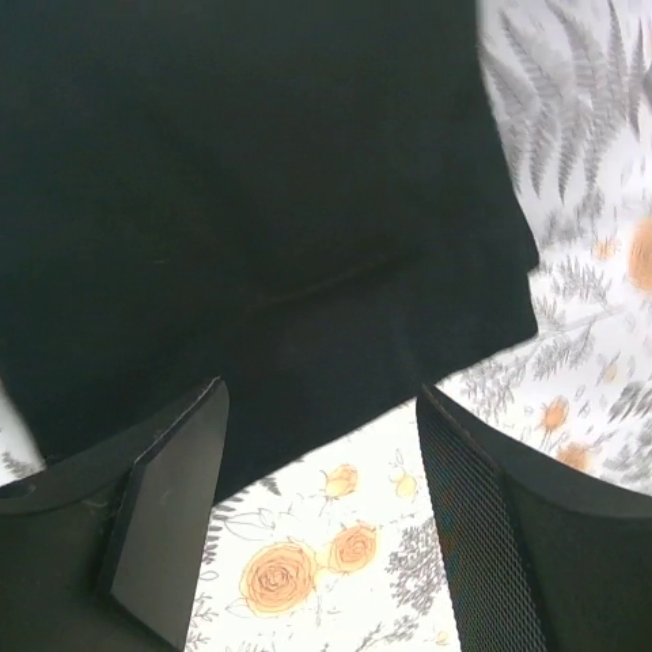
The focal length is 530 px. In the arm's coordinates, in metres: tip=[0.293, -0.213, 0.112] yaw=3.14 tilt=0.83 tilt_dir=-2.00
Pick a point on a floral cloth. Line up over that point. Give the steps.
Floral cloth: pixel (639, 383)
Going straight down, the gripper lands at: (234, 346)
Offset right in the image ≈ 0.262 m
Offset up in the image ≈ -0.042 m
Image right, in the arm's axes = (cos(yaw), sin(yaw)) = (cos(3.14), sin(3.14)) = (-1.000, 0.002)
Image up, in the arm's axes = (-sin(yaw), cos(yaw)) = (-0.002, -1.000)
Move = offset right * image right + offset up * image up = 0.262 * (-1.000, 0.002) + (-0.042) * (-0.002, -1.000) = (-0.262, 0.043) m
Target = tip + move = (0.293, -0.213) + (-0.262, 0.043) = (0.031, -0.170) m
Distance to move = sqrt((-0.262)^2 + 0.043^2) = 0.266 m
Lined up before moving (within 0.02 m)? 0.266 >= 0.02, so no
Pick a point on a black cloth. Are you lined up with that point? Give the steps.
Black cloth: pixel (165, 196)
Going straight down, the gripper lands at: (234, 346)
Offset right in the image ≈ -0.027 m
Offset up in the image ≈ 0.063 m
Image right, in the arm's axes = (cos(yaw), sin(yaw)) = (cos(3.14), sin(3.14)) = (-1.000, 0.002)
Image up, in the arm's axes = (-sin(yaw), cos(yaw)) = (-0.002, -1.000)
Move = offset right * image right + offset up * image up = -0.027 * (-1.000, 0.002) + 0.063 * (-0.002, -1.000) = (0.027, -0.063) m
Target = tip + move = (0.293, -0.213) + (0.027, -0.063) = (0.320, -0.276) m
Distance to move = sqrt(0.027^2 + (-0.063)^2) = 0.069 m
Lined up (within 0.02 m)? 0.069 >= 0.02, so no
